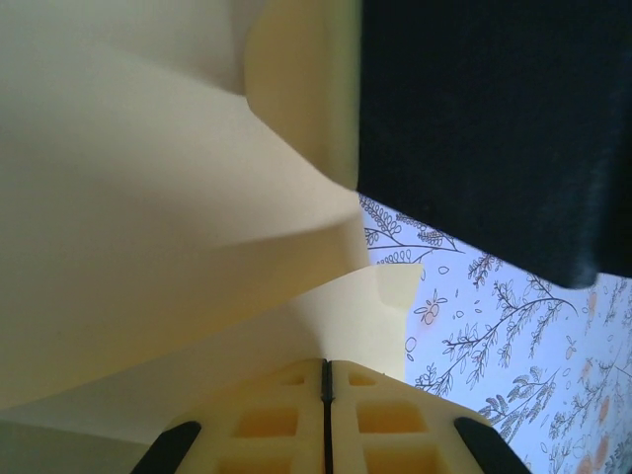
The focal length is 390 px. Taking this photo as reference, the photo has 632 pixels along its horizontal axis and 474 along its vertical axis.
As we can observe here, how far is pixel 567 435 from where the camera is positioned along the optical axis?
25.0cm

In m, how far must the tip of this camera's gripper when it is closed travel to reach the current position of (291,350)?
0.018

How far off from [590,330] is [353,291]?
22.4 cm

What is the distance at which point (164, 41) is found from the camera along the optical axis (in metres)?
0.078

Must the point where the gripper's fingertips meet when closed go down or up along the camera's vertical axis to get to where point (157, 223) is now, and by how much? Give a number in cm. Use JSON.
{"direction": "up", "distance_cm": 3.7}

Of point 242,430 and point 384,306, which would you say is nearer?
point 242,430

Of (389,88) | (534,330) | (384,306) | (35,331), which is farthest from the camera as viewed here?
(534,330)

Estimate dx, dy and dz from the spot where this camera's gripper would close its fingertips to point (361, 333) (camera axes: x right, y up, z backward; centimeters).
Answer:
(1.2, 0.4, -3.0)

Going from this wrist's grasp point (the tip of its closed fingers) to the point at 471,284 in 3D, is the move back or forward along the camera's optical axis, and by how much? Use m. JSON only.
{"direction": "forward", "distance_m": 0.066}

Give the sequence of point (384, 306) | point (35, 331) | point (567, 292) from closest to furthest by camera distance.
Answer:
point (35, 331) → point (384, 306) → point (567, 292)

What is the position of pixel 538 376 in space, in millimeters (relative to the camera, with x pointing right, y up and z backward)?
(122, -77, -212)

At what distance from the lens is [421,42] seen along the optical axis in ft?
0.153

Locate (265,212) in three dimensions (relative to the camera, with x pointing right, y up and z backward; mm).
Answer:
(-14, 6, -97)

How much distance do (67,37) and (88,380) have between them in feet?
0.217

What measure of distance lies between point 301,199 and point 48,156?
0.184ft

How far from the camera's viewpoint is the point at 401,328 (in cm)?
13.5

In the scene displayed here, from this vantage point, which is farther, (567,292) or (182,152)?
(567,292)

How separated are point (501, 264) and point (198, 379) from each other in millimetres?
139

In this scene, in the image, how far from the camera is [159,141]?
0.079m

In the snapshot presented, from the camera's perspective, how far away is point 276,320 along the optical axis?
0.342 ft

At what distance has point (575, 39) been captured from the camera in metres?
0.042

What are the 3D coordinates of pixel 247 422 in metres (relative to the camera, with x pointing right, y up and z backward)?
(-0.013, -0.033, -0.069)

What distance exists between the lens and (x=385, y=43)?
0.048 meters

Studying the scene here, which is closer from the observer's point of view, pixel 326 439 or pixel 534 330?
pixel 326 439

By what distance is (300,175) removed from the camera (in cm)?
10.2

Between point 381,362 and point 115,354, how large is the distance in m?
0.084
